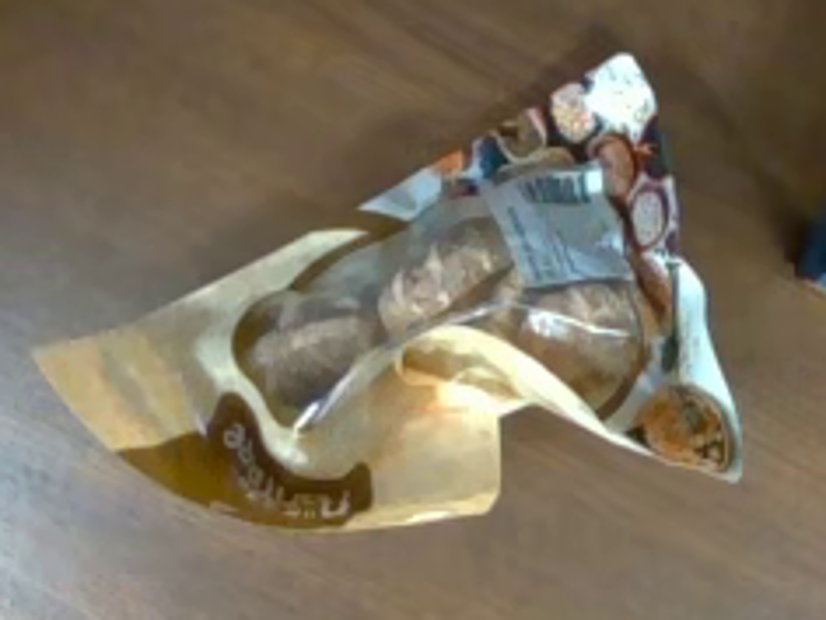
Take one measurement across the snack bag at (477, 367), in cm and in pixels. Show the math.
True size: about 16.3 cm
Opposite edges: (208, 504), (683, 264)
Size in pixels = sqrt((683 - 208)^2 + (504 - 264)^2) = 532 px
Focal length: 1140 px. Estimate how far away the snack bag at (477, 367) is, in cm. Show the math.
Depth = focal length * true size / size in pixels = 1140 * 16.3 / 532 = 34.9 cm
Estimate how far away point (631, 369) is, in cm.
33.9
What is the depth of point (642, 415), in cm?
33.5
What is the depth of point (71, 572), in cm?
41.0
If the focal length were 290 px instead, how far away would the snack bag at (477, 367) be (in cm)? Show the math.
Depth = focal length * true size / size in pixels = 290 * 16.3 / 532 = 8.9 cm
